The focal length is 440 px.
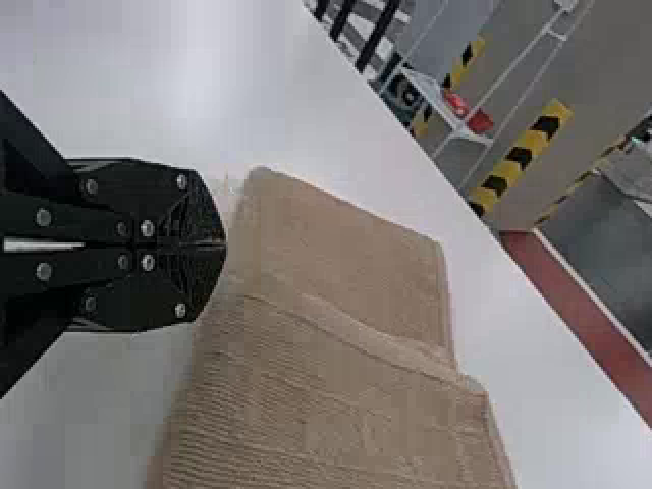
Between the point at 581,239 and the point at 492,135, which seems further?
the point at 581,239

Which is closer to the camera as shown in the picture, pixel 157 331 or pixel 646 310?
pixel 157 331

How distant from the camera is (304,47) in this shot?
0.693m

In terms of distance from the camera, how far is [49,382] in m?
0.205

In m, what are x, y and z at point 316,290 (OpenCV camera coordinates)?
(-0.005, 0.032, 0.315)

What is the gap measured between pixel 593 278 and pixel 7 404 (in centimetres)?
336.4

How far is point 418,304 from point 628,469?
22.2 centimetres

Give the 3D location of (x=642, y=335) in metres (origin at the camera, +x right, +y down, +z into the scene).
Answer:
(2.023, 0.581, 2.609)

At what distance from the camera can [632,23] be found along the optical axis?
1.698m

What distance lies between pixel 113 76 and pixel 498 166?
212.2cm

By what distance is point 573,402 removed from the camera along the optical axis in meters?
0.367

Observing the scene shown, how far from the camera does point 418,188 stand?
20.63 inches

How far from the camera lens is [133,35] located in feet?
1.517

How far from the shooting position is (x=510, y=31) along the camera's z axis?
2.140 m

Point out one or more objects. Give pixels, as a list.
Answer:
- ribbed towel [343,406]

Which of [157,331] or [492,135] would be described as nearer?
[157,331]

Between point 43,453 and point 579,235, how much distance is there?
12.744 ft

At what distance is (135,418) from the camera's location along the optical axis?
209mm
